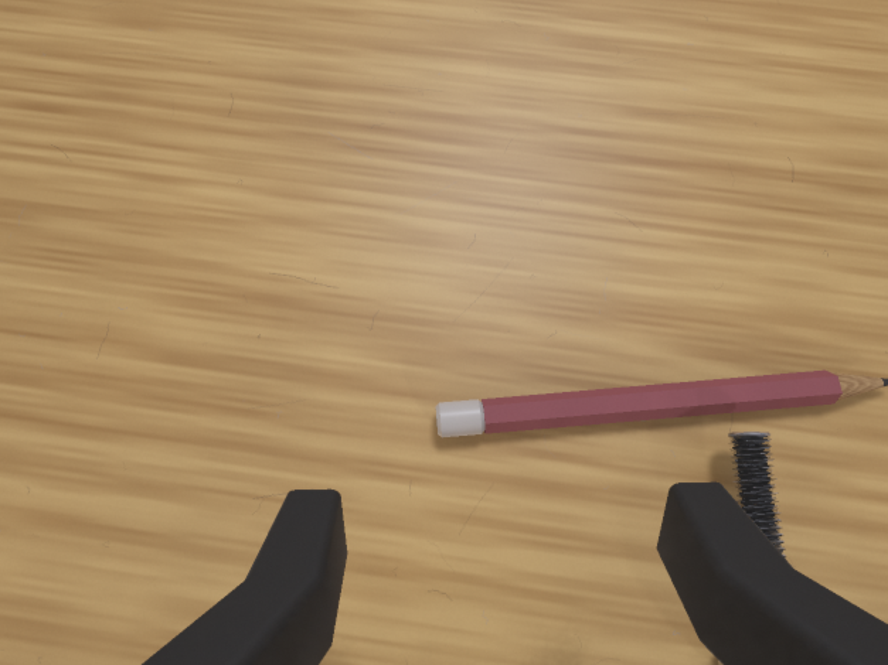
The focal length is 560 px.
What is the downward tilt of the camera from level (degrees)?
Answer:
~76 deg
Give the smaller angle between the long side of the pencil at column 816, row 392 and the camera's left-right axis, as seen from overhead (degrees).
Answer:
~5 deg
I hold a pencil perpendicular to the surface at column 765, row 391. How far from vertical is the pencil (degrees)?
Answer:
~0 deg
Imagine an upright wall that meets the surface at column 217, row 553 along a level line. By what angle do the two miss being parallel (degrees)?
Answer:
~90 deg
